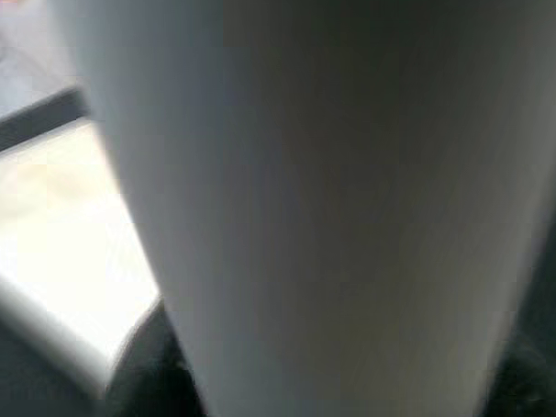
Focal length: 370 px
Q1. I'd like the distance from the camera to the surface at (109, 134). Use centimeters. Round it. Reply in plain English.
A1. The estimated depth of the surface at (109, 134) from the camera is 5 cm.

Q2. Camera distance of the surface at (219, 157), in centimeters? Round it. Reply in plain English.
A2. Looking through the camera, the surface at (219, 157) is about 4 cm away.

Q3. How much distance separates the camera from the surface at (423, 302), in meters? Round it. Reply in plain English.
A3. The estimated depth of the surface at (423, 302) from the camera is 0.05 m.

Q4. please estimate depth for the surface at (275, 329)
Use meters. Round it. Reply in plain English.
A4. The camera is separated from the surface at (275, 329) by 0.05 m.

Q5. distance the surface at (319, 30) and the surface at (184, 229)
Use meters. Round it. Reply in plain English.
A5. Going straight from the surface at (319, 30) to the surface at (184, 229) covers 0.03 m.

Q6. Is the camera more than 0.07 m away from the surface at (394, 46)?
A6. no

